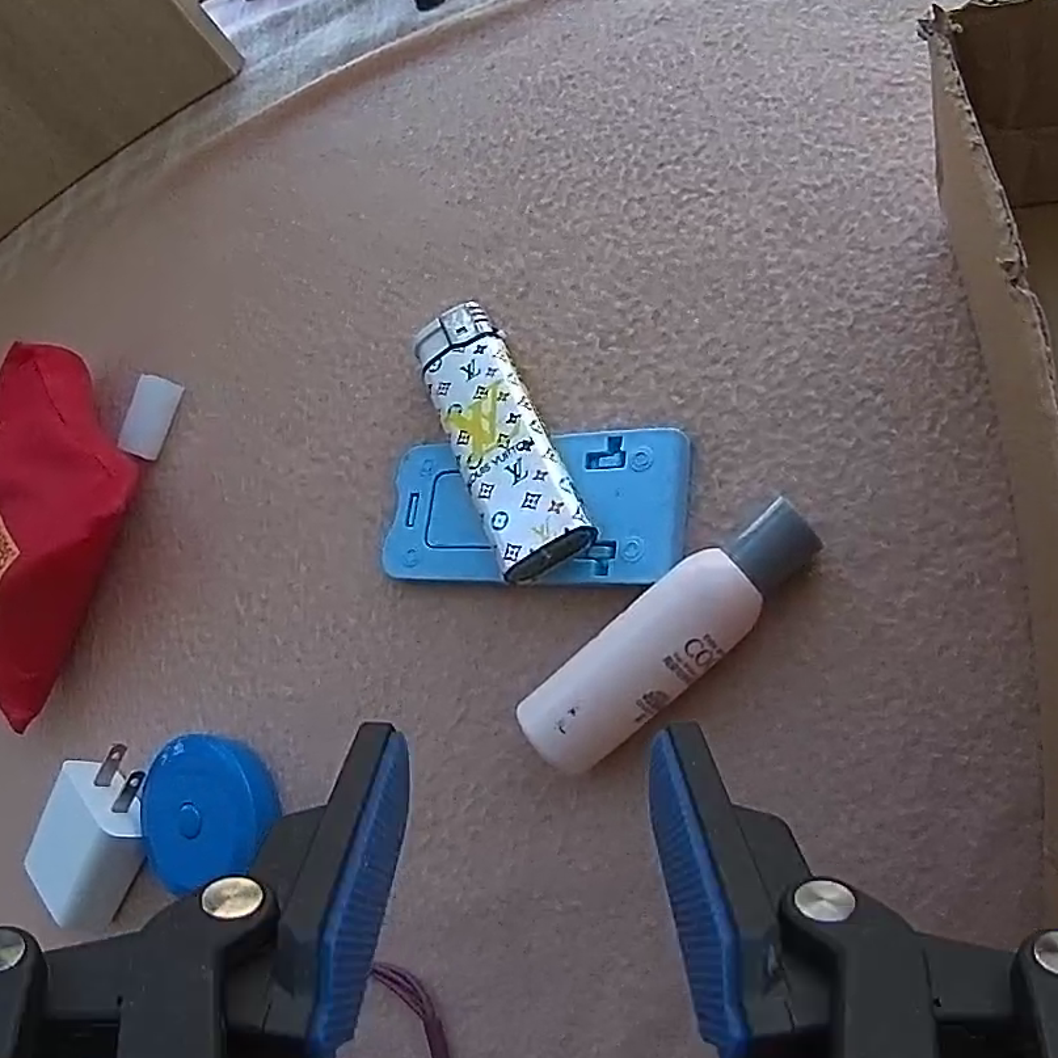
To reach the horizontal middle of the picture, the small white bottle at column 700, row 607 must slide left.
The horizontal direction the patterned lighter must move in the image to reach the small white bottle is right.
